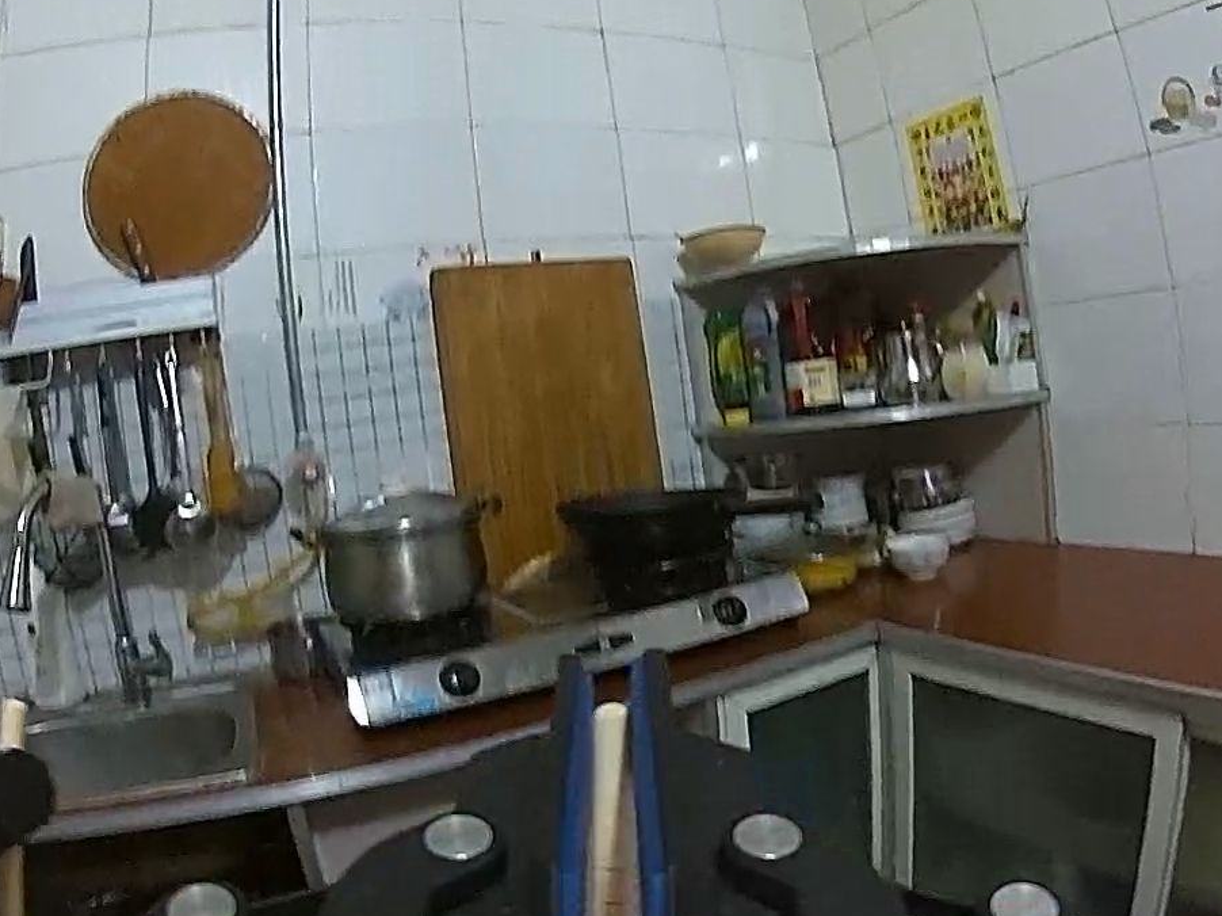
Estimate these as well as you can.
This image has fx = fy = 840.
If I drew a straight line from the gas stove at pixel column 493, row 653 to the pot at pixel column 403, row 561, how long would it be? ~18.9 cm
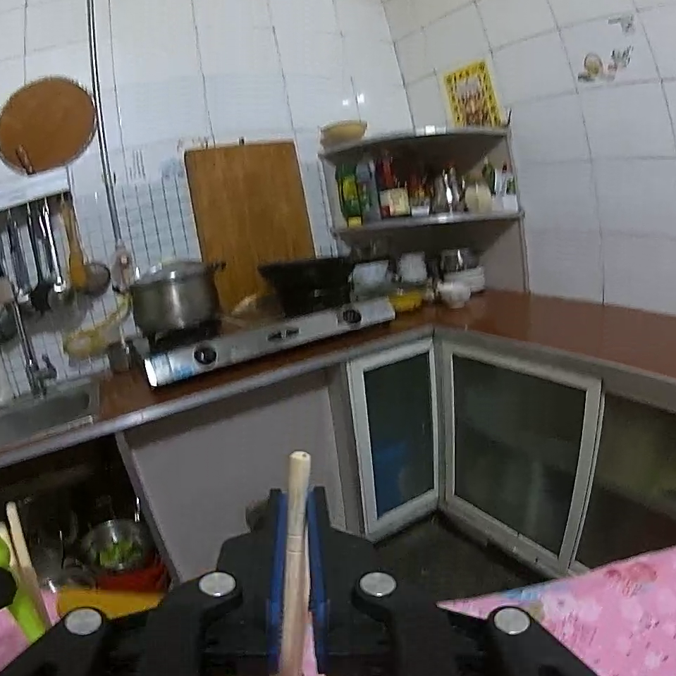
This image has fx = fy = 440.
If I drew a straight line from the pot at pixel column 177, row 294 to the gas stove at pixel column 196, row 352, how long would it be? ~18.1 cm
